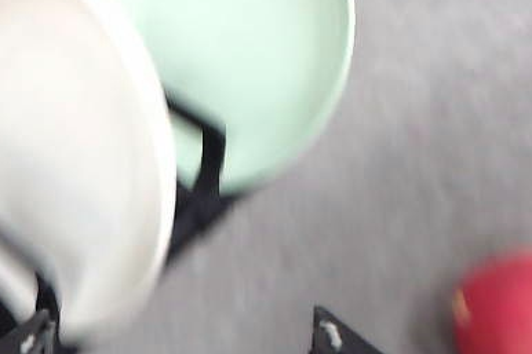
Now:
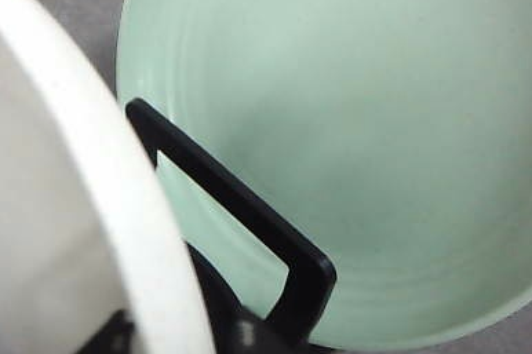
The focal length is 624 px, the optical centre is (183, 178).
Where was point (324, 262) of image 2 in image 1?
[220, 131]
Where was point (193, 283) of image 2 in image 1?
[155, 74]
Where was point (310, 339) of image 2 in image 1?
[220, 187]
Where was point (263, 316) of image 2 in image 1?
[194, 184]
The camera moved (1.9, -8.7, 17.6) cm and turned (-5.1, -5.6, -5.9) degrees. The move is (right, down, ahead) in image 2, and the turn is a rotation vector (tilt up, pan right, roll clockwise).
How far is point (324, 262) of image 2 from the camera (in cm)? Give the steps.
Same point in image 1: (220, 131)
Lens distortion: small
Corrected for the turn = (220, 131) rotated by (5.1, 5.6, 5.9) degrees = (290, 81)
Disparity in y = 81 - 262 = -181 px
Pixels from centre = 81 - 178 = -97 px
Depth = (focal length * move down - pixels from centre * move ahead) / disparity = (624 * (-8.7) - (-97) * 17.6) / (-181) = (-5428.8 - (-1707.2)) / (-181) = -3721.6 / (-181) = 20.6 cm
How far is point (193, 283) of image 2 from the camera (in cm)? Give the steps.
Same point in image 1: (155, 74)
Lens distortion: small
Corrected for the turn = (155, 74) rotated by (5.1, 5.6, 5.9) degrees = (230, 17)
Disparity in y = 17 - 283 = -266 px
Pixels from centre = 17 - 178 = -161 px
Depth = (focal length * move down - pixels from centre * move ahead) / disparity = (624 * (-8.7) - (-161) * 17.6) / (-266) = (-5428.8 - (-2833.6)) / (-266) = -2595.2 / (-266) = 9.8 cm
